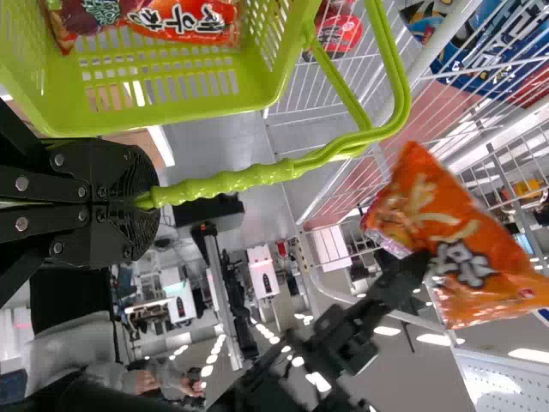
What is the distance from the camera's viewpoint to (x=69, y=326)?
1.387m

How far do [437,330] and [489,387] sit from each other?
0.128 meters

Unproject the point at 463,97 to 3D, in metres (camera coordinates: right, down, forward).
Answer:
(0.263, -0.146, 0.463)

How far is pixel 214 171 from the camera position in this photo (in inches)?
107.30

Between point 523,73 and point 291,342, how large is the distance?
421mm

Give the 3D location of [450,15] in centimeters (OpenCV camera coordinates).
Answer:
(12.1, -12.8, 22.8)

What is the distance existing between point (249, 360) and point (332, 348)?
7.611 ft

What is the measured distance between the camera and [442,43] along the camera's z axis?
0.813ft

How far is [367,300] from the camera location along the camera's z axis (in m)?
0.399

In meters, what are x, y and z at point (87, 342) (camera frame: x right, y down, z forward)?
(-0.782, 0.590, 1.403)

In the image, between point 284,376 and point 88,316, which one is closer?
point 284,376

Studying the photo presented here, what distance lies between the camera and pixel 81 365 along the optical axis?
138.7cm

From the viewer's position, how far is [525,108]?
0.455m

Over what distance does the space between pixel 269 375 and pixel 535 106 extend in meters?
0.476

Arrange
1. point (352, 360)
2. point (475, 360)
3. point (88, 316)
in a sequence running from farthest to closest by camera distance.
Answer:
1. point (88, 316)
2. point (475, 360)
3. point (352, 360)

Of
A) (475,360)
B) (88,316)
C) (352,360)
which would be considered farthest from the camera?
(88,316)

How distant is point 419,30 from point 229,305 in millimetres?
2600

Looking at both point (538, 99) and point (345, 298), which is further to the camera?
point (345, 298)

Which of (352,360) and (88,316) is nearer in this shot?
(352,360)

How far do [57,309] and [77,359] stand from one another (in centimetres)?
22.1

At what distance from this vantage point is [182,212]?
2.793 metres

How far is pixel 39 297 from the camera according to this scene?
1381mm

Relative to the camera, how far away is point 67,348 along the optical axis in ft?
4.456
